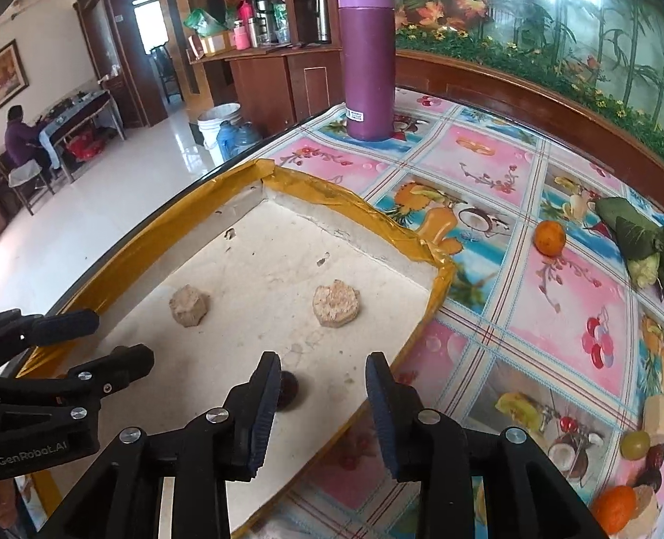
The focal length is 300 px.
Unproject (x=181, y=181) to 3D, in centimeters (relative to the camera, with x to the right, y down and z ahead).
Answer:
(-100.8, -60.6, 175.7)

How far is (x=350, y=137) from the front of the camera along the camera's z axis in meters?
0.354

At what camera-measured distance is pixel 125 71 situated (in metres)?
2.154

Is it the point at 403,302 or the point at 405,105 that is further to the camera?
the point at 405,105

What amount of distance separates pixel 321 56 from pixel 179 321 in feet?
4.307

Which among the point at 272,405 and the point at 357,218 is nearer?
the point at 272,405

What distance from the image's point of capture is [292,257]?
0.221 m

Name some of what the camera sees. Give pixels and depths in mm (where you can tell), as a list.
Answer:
- dark fruit [288,390]
- tall purple flask [367,58]: 267 mm
- disc [336,305]: 179 mm

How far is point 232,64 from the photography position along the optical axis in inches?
47.93

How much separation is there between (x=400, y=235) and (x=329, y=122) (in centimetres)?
26.3

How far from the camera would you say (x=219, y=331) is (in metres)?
0.186

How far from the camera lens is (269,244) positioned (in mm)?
230

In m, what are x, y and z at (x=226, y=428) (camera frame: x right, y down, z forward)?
(-0.028, 0.043, 0.068)

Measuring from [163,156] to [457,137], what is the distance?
97.32 inches

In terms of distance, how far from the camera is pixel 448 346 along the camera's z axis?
171 millimetres

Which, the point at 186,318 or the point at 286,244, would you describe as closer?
the point at 186,318

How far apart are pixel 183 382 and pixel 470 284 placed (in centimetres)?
21.0

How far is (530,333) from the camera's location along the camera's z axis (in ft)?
0.559
